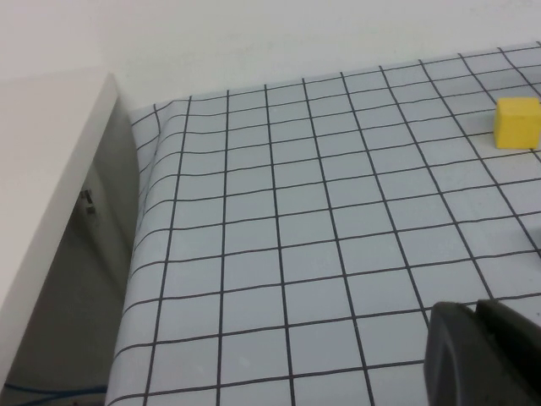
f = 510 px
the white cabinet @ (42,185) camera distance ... 46.7 cm
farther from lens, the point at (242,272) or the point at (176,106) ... the point at (176,106)
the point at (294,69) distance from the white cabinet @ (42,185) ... 35.5 cm
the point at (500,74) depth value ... 62.7 cm
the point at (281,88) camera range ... 67.9 cm
